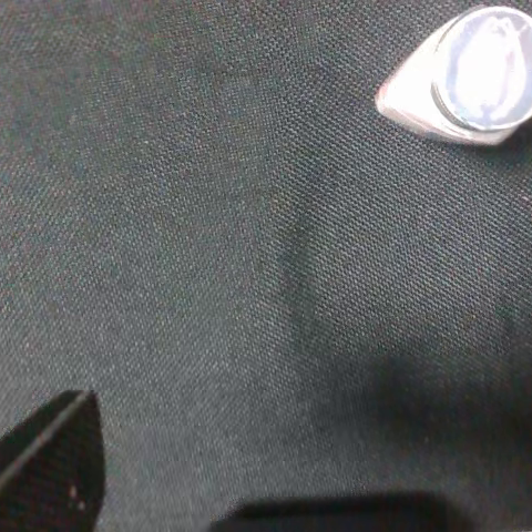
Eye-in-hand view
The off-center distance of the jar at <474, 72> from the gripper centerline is 1.6 in right.
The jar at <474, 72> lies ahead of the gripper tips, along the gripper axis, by 3.1 in.
